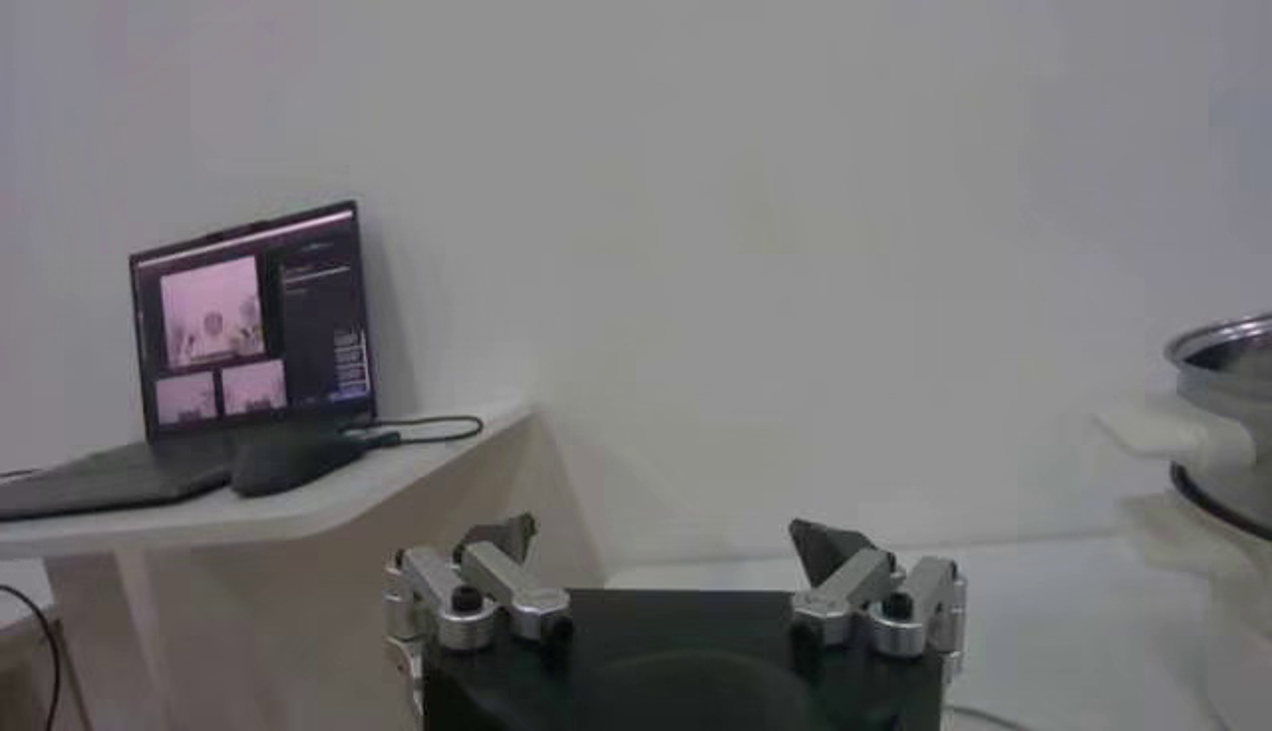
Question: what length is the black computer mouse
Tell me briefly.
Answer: In real life, the black computer mouse is about 10.7 cm long.

